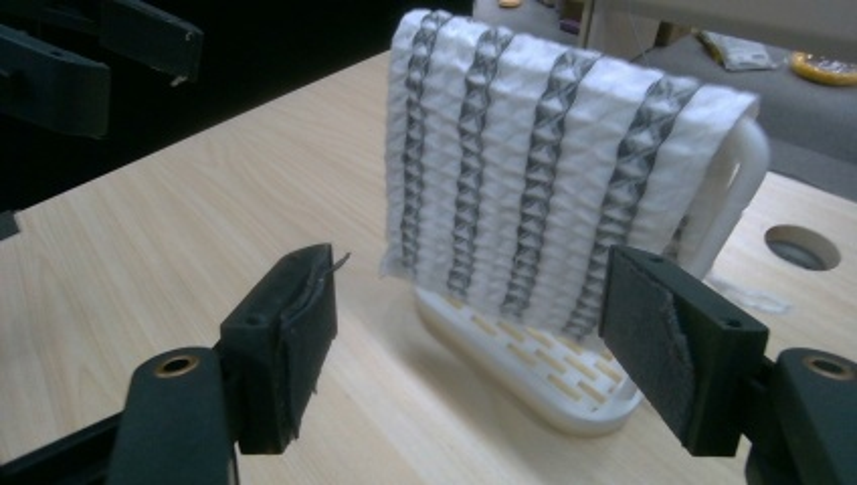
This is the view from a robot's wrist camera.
The true width of the towel is 138 mm.
